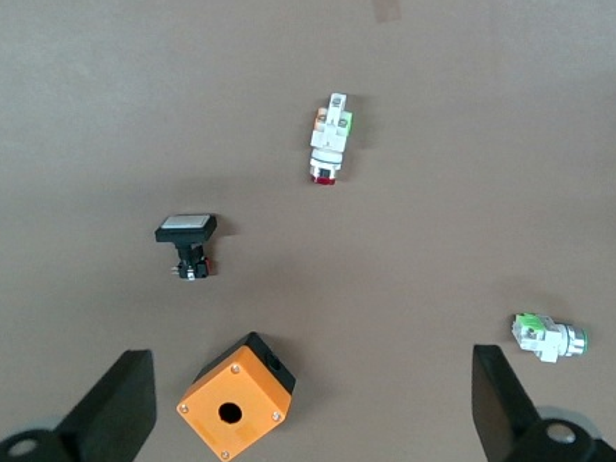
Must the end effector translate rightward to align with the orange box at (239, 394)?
nope
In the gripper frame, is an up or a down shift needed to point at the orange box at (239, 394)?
down
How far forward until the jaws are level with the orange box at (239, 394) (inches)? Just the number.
12
